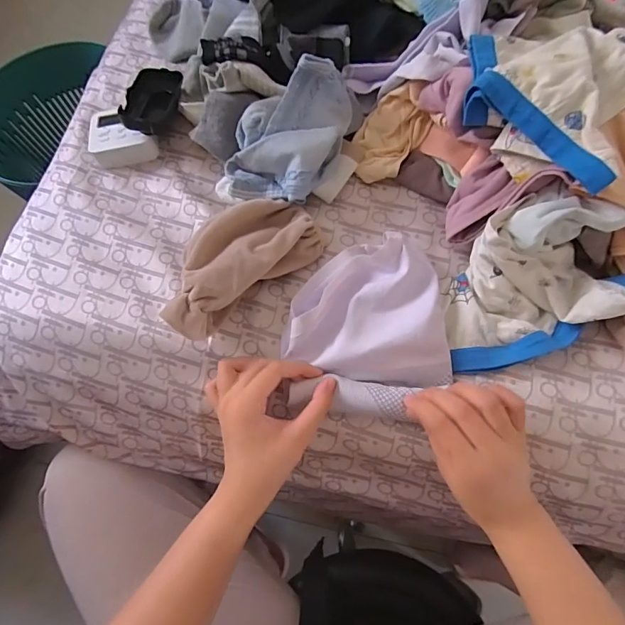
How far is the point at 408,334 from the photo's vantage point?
38.2 cm

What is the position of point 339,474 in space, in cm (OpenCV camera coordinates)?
(2.8, 16.8, 43.0)

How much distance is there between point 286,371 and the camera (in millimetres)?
370

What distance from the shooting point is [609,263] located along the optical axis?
15.82 inches

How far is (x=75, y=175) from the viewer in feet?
1.587

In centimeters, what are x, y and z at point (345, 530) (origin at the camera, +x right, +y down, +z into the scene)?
(5.2, 34.4, 65.5)

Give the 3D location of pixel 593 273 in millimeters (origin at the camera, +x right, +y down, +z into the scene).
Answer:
(279, -39, 413)

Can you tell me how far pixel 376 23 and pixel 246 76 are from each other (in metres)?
0.198

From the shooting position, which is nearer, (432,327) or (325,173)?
(432,327)

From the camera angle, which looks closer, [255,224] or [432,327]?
[432,327]

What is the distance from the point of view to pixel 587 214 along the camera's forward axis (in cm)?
34.5

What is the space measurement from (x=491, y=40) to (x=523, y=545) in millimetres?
442

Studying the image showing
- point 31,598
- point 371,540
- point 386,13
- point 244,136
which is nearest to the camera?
point 244,136

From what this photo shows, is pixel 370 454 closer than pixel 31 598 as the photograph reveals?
Yes

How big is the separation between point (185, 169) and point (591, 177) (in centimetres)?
40.7

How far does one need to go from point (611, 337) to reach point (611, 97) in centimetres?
21.2

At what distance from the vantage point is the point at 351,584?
21.54 inches

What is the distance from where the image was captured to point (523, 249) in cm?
36.7

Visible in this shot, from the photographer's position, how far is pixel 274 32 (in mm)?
517

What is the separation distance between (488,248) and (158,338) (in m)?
0.323

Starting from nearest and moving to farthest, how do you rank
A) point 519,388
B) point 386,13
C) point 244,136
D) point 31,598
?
point 519,388 < point 244,136 < point 386,13 < point 31,598

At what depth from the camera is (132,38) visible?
55.7 cm

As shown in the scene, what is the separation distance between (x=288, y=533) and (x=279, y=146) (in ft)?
2.257
